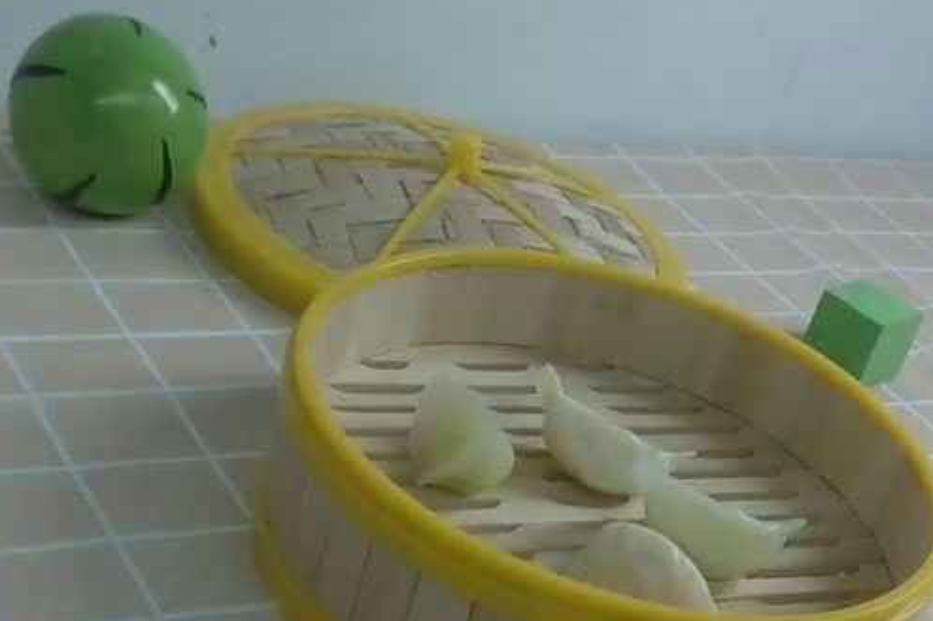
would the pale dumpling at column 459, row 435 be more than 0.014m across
yes
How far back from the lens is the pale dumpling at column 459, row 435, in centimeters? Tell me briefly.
The pale dumpling at column 459, row 435 appears at a camera distance of 54.8cm.
